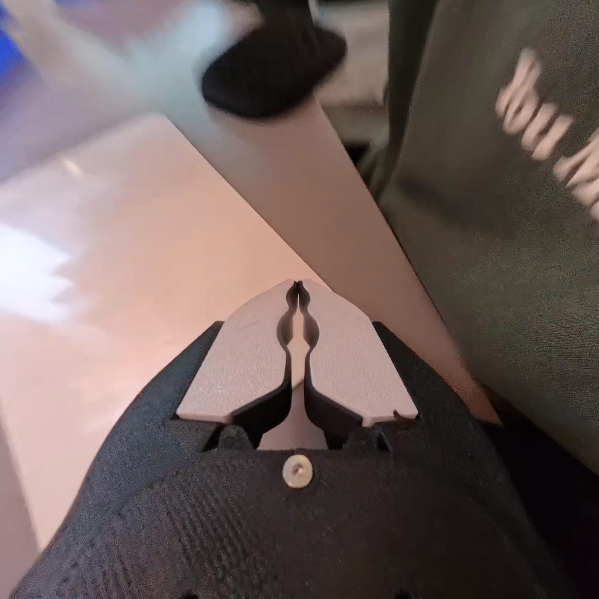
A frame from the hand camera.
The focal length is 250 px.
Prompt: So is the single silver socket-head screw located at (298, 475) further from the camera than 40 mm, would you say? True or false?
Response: True.

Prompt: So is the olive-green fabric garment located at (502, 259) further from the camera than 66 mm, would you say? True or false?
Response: True.

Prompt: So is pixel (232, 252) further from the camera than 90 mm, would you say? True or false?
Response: True.

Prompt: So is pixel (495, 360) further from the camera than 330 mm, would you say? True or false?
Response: False.

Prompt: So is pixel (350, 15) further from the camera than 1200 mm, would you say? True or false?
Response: True.

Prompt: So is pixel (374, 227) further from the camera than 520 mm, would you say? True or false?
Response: False.

